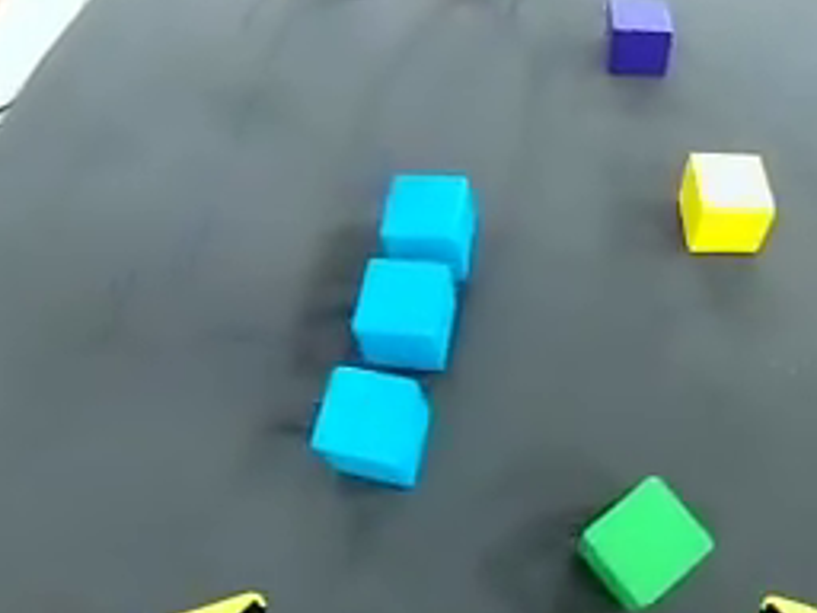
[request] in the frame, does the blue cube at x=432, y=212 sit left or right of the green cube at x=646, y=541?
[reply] Left.
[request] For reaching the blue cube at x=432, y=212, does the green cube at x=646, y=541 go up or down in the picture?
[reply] Up.
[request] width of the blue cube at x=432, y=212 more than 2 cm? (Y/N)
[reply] Y.
